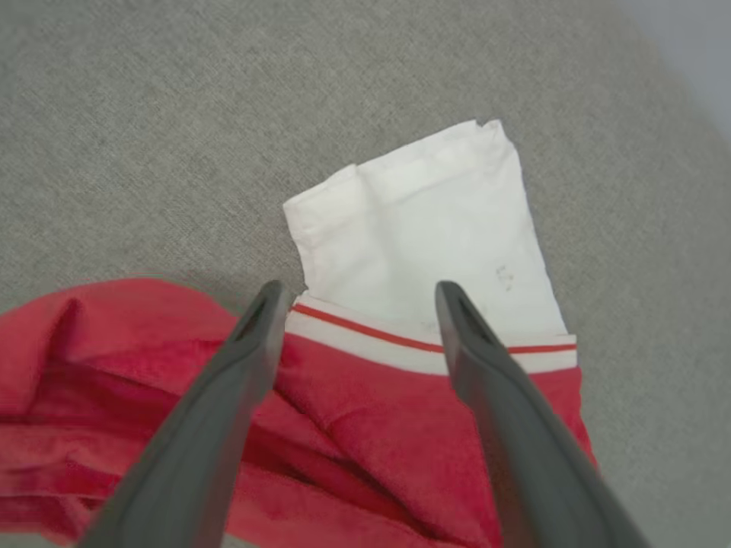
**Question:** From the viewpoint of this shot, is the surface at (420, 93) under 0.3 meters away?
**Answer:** Yes.

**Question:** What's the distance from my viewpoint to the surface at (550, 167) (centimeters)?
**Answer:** 20.8 centimeters.

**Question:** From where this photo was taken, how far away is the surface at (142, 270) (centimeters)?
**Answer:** 15.8 centimeters.

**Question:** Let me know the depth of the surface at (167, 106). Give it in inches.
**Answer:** 6.2 inches.

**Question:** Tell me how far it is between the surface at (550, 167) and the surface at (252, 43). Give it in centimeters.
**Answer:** 16.6 centimeters.

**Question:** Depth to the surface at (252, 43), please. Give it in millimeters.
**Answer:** 168 millimeters.

